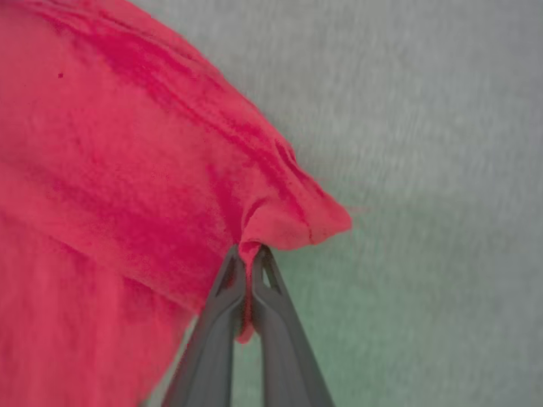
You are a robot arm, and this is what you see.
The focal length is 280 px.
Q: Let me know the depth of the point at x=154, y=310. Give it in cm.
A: I'd say 12.6 centimeters.
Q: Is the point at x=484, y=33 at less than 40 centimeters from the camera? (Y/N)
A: Y
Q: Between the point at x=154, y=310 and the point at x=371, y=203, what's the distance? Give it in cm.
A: About 11.9 centimeters.
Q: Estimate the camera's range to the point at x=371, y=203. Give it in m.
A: Its depth is about 0.148 meters.
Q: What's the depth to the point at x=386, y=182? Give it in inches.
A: I'd estimate 5.9 inches.
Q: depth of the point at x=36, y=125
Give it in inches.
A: The depth is 5.0 inches.
